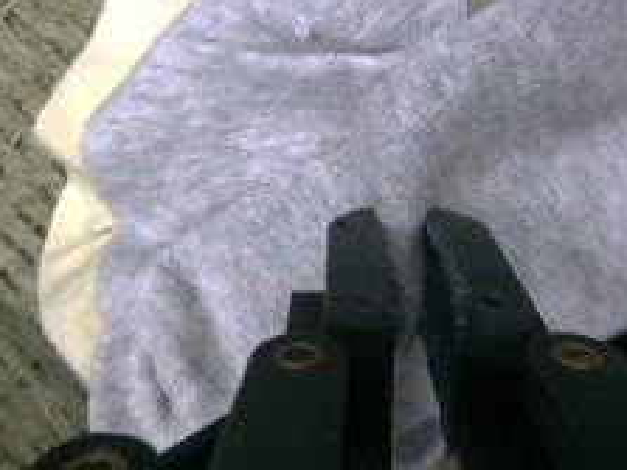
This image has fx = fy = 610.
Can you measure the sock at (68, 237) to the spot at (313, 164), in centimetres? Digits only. 9.7
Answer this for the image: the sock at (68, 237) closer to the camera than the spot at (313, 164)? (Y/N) N
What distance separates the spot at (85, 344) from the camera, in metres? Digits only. 0.144
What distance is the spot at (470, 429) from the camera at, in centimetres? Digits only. 7.5
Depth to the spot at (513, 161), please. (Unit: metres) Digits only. 0.096
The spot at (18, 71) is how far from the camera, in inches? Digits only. 7.1
